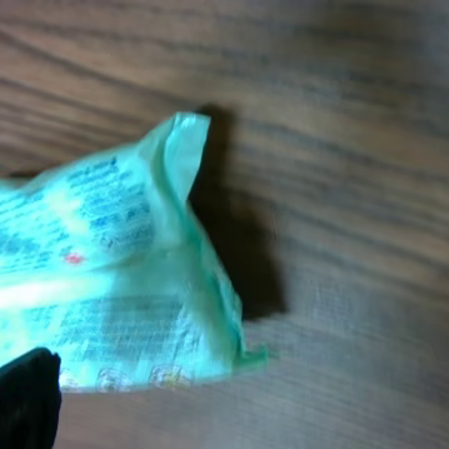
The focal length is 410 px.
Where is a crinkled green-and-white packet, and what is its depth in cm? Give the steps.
Location: (60, 262)
Edges: (43, 173), (111, 389)
Span in pixels = sqrt((111 - 43)**2 + (389 - 173)**2) = 226 px
Actual span ~ 6.8 cm
Distance = focal length * actual span / span in pixels = 410 * 6.8 / 226 = 12.3 cm
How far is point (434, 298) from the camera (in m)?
0.122
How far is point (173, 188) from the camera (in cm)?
9.9
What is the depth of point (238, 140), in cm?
11.7
